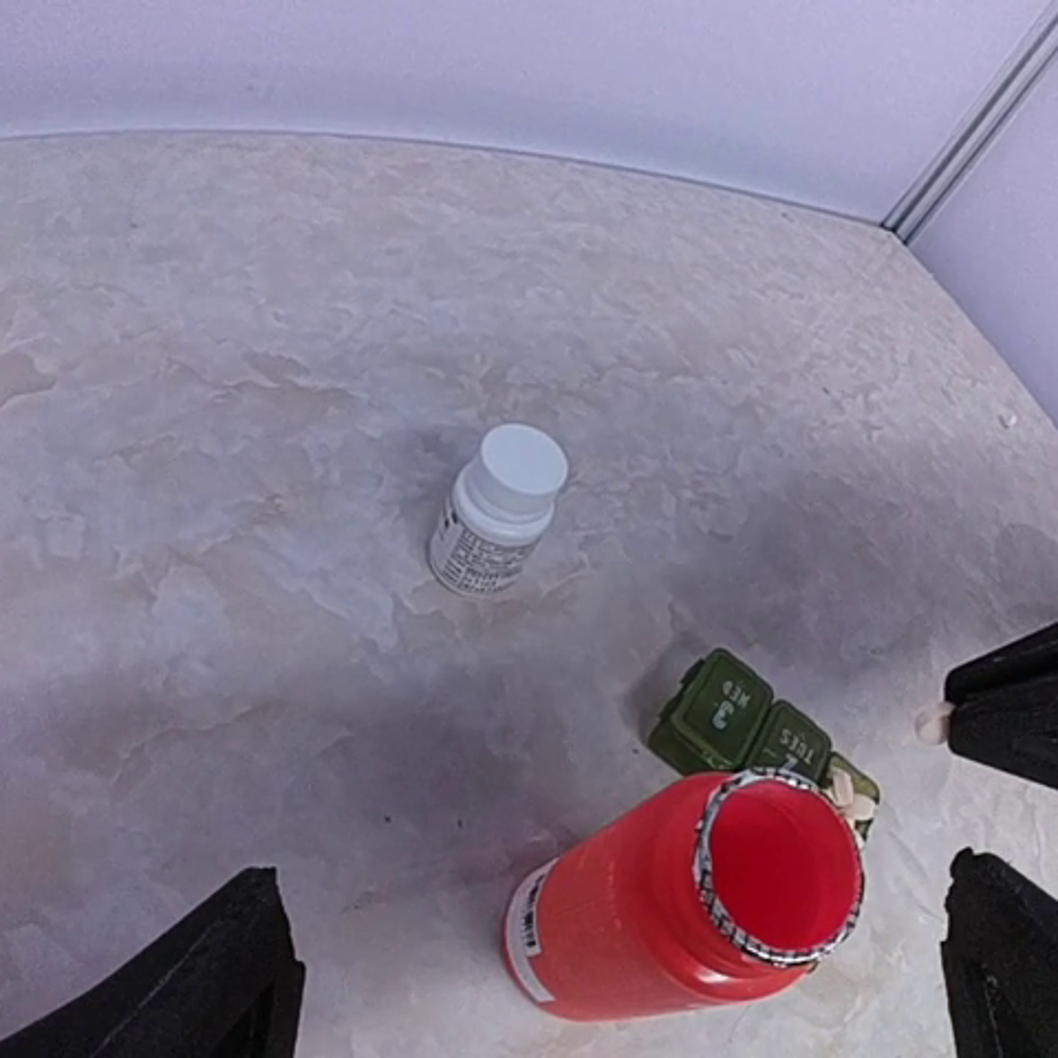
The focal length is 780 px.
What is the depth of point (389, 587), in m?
0.26
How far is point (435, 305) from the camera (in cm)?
35.7
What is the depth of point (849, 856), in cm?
14.8
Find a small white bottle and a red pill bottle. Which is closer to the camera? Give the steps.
Small white bottle: pixel (501, 505), depth ~ 23.6 cm
Red pill bottle: pixel (609, 915), depth ~ 14.9 cm
Depths: 14.9 < 23.6
Closer: red pill bottle
